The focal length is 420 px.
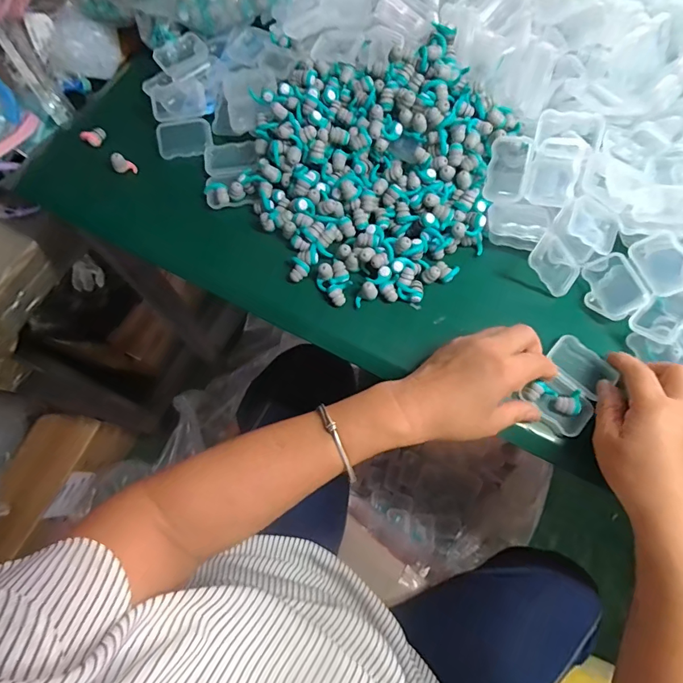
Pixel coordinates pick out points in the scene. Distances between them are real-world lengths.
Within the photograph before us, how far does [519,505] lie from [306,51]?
25.30 inches

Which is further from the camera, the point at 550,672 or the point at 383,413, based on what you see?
the point at 550,672

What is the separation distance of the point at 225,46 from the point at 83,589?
1.736ft

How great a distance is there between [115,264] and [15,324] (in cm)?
14.9

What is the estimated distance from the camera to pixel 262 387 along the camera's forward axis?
0.612 m

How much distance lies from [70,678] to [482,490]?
63.8 cm

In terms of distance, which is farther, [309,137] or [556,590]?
[556,590]

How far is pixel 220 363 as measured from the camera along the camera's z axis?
3.442 feet

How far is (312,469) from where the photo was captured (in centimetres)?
29.7

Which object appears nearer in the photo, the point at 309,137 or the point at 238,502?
the point at 238,502

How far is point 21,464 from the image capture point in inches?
29.22

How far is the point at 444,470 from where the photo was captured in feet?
2.314

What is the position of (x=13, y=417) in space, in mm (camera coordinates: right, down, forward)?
(-598, 138, 766)

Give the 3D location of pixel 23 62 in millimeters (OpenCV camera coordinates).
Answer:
(-329, -289, 435)

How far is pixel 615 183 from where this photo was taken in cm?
38.4

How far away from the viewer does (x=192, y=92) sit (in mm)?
449

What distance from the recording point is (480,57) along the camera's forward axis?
0.388 meters

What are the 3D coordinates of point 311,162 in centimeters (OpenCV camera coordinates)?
(-2.8, -16.9, 39.8)

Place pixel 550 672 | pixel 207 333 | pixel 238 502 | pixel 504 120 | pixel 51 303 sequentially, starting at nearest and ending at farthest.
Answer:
pixel 238 502 < pixel 504 120 < pixel 550 672 < pixel 51 303 < pixel 207 333

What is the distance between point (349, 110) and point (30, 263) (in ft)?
1.348

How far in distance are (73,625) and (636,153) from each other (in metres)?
0.544

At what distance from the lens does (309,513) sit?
506mm

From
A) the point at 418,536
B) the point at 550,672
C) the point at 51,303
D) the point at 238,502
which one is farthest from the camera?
the point at 51,303
